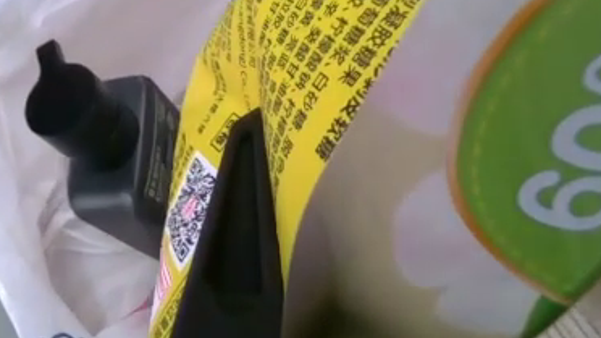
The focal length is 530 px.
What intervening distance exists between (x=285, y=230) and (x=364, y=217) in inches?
0.62

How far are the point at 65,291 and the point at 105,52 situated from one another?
5.62 inches

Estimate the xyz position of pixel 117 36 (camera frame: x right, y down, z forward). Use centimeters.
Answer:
(-10.8, -7.8, 29.9)

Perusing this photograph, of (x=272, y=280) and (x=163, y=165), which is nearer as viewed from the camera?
(x=272, y=280)

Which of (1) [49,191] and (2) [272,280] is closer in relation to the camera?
(2) [272,280]

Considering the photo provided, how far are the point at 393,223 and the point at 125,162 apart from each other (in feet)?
0.555

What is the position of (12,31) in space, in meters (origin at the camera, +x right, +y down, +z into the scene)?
(-0.161, -0.077, 0.276)

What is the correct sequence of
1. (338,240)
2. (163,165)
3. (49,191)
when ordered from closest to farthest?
(338,240) < (163,165) < (49,191)

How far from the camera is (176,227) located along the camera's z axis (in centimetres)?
13.2

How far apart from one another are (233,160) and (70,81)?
0.126 meters

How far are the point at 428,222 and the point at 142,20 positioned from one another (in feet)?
0.902

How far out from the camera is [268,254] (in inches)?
3.27

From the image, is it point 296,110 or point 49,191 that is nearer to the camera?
point 296,110

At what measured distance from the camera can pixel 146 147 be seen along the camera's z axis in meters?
0.216

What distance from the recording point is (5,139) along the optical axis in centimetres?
26.5

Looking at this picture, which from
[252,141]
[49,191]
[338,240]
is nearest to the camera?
[338,240]

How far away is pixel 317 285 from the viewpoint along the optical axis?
7.3 cm

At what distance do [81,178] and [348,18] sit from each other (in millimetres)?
170

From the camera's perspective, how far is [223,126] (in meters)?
0.127

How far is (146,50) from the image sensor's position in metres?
0.308

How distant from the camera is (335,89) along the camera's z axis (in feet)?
0.246

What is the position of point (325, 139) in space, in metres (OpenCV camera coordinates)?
(0.003, -0.004, 0.073)

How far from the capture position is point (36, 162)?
27.9 cm
